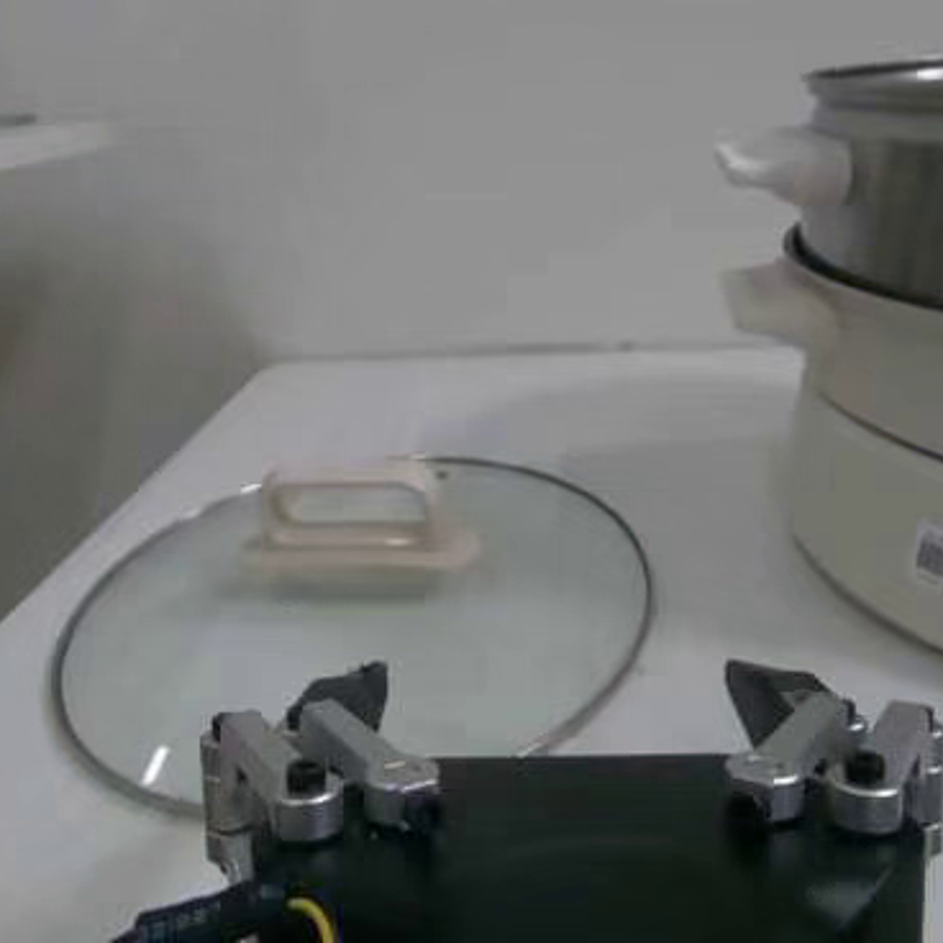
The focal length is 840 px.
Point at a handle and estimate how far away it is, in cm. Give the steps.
Position in the image: (790, 162)
Opposite edges: (721, 166), (852, 166)
Apparent size = 852 − 721 = 131 px
True size ≈ 5.0 cm
Distance from the camera = focal length × true size ÷ apparent size = 840 × 5.0 ÷ 131 = 32.1 cm
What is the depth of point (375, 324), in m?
0.74
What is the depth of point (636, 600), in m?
0.40
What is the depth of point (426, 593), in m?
0.42
